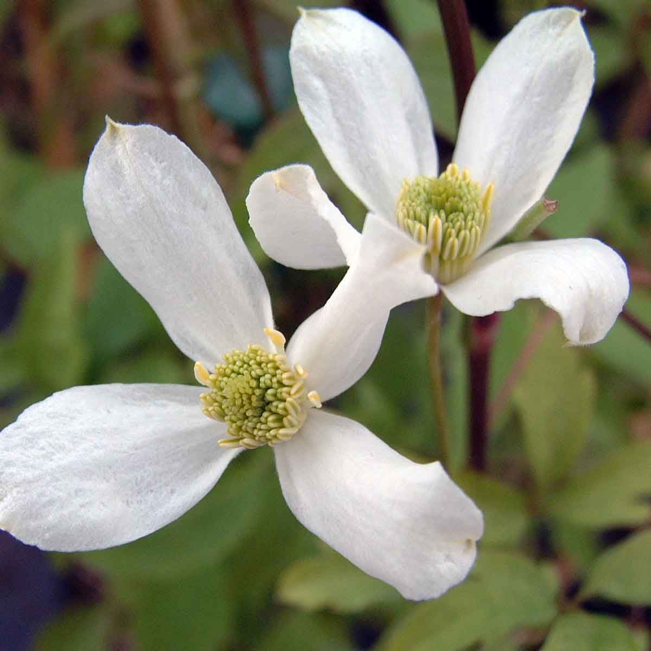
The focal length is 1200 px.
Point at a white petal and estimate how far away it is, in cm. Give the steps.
Position in the image: (175, 240)
Opposite edges: (107, 127), (240, 348)
Span in the image = √((240 − 107)² + (348 − 127)²) = 258 px
Physical span ≈ 3.5 cm
Distance from the camera = focal length × physical span / span in the image = 1200 × 3.5 / 258 = 16.3 cm
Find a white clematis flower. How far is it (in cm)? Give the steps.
Position in the image: (468, 191)
Opposite edges: (296, 94), (624, 266)
Span in the image = √((624 − 296)² + (266 − 94)²) = 370 px
Physical span ≈ 5.1 cm
Distance from the camera = focal length × physical span / span in the image = 1200 × 5.1 / 370 = 16.5 cm
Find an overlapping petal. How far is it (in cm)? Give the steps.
Position in the image: (525, 111)
Opposite edges: (478, 251), (564, 7)
Span in the image = √((564 − 478)² + (251 − 7)²) = 259 px
Physical span ≈ 3.6 cm
Distance from the camera = focal length × physical span / span in the image = 1200 × 3.6 / 259 = 16.7 cm
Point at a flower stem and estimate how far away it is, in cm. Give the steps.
Position in the image: (437, 376)
Opposite edges: (432, 297), (445, 466)
Span in the image = √((445 − 432)² + (466 − 297)²) = 169 px
Physical span ≈ 2.4 cm
Distance from the camera = focal length × physical span / span in the image = 1200 × 2.4 / 169 = 17.0 cm
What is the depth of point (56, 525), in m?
0.151
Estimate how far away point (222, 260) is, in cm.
16.4
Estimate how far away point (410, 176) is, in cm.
17.4
